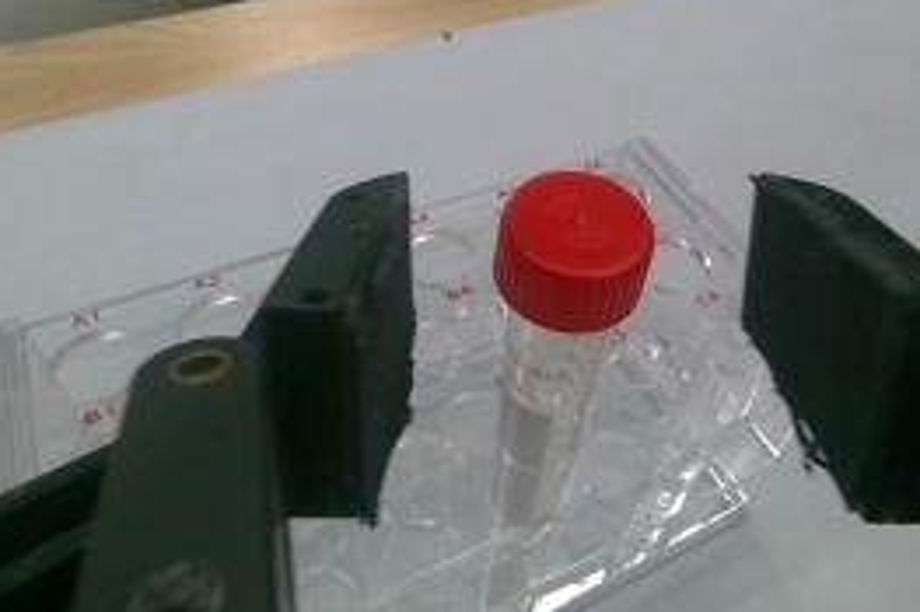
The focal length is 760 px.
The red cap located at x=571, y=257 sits 0.10 m from the camera.
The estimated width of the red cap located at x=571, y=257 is 0.02 m.
